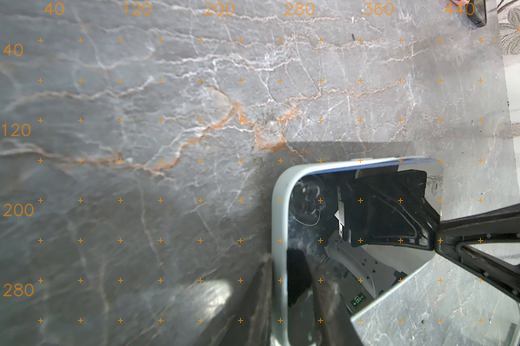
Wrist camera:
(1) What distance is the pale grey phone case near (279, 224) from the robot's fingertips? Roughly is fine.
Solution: 2 cm.
